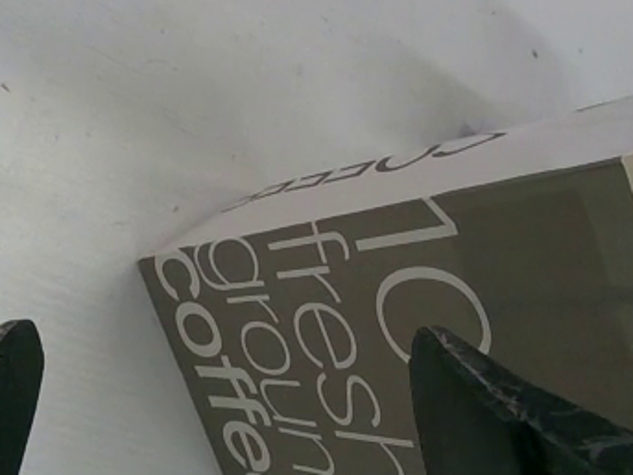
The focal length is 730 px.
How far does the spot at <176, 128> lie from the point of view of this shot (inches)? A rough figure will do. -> 14 in, roughly.
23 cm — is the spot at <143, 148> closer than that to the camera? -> No.
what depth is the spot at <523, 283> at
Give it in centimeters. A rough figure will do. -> I'd estimate 20 cm.
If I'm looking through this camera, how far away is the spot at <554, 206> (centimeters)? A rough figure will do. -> Estimated at 19 cm.
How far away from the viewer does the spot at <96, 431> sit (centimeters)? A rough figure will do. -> Roughly 30 cm.
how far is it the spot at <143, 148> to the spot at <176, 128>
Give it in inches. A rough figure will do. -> Best guess: 1 in.
